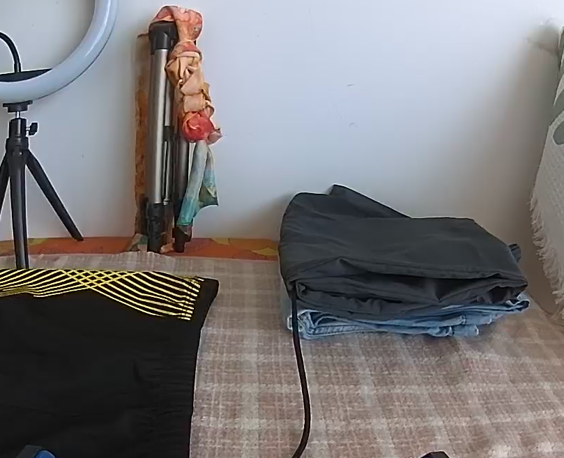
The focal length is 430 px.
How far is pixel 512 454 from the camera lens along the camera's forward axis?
261 mm

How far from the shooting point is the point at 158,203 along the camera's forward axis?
1.685ft

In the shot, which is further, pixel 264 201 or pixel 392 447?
pixel 264 201

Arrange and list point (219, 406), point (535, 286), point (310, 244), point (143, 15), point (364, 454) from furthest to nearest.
point (535, 286) > point (143, 15) > point (310, 244) > point (219, 406) > point (364, 454)

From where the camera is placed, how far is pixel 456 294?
1.179 feet

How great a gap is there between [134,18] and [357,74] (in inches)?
12.10

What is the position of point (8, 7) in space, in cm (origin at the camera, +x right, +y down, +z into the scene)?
(-36.7, -34.8, 46.9)

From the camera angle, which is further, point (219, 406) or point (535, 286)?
point (535, 286)

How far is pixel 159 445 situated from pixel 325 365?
0.542ft

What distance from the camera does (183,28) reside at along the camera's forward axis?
47.8 centimetres

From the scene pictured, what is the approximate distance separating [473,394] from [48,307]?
0.418 meters

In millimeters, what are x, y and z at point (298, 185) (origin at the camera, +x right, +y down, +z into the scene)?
(23, -62, 615)

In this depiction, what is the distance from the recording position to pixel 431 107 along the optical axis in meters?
0.587

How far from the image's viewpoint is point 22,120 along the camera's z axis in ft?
1.586

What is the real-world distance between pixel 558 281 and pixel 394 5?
1.407 feet

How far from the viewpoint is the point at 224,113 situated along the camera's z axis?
1.875 ft

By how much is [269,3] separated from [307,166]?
23.9cm

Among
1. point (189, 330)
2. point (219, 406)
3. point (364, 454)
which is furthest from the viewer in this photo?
point (189, 330)

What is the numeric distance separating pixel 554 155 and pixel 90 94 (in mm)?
653

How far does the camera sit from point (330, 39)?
548mm

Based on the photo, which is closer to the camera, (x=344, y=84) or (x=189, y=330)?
(x=189, y=330)

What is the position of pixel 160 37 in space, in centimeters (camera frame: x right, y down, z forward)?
(-13.6, -23.8, 47.1)

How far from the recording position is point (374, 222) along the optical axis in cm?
55.0
